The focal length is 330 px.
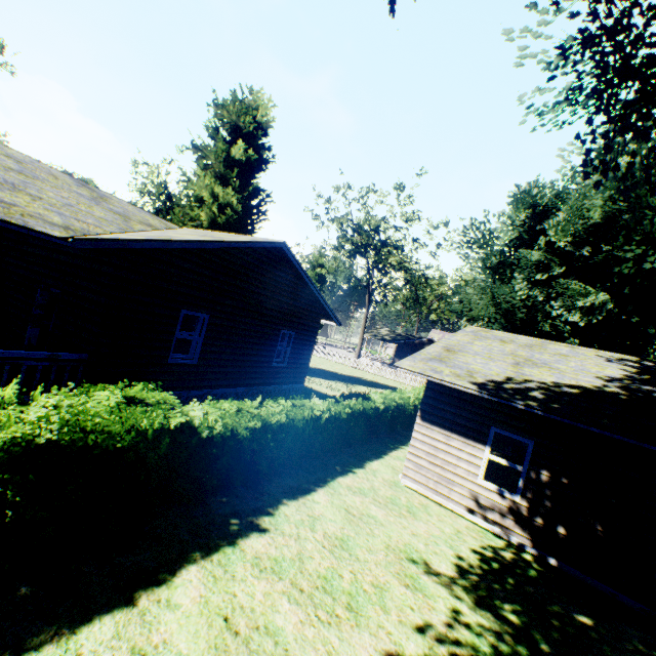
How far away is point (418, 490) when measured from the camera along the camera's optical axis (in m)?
9.87

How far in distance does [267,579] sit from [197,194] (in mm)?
23550

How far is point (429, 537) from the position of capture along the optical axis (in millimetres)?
7699

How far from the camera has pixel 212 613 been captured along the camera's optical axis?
14.6ft

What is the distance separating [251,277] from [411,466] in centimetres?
822

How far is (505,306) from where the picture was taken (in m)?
41.0

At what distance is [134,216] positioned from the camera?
11.0 m

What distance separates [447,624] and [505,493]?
4347 mm

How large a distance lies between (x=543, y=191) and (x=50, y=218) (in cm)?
2445

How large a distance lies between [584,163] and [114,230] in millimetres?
11626

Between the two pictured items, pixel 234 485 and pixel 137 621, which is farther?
pixel 234 485

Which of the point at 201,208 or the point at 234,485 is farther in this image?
the point at 201,208

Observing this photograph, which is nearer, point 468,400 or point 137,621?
point 137,621

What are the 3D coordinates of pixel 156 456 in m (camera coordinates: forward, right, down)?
(5.51, -2.88, 2.16)

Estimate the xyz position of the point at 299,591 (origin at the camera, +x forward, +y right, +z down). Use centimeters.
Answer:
(517, -44, 416)

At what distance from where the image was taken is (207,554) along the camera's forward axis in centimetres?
545

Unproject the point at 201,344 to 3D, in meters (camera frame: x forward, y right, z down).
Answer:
(10.36, -4.00, 0.53)

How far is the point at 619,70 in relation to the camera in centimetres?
658

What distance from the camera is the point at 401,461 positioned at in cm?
1231

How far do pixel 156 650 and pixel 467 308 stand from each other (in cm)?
5124

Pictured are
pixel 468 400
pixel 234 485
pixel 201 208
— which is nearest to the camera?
pixel 234 485

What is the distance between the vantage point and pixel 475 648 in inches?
196

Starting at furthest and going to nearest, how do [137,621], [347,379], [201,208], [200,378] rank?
[347,379] > [201,208] > [200,378] > [137,621]
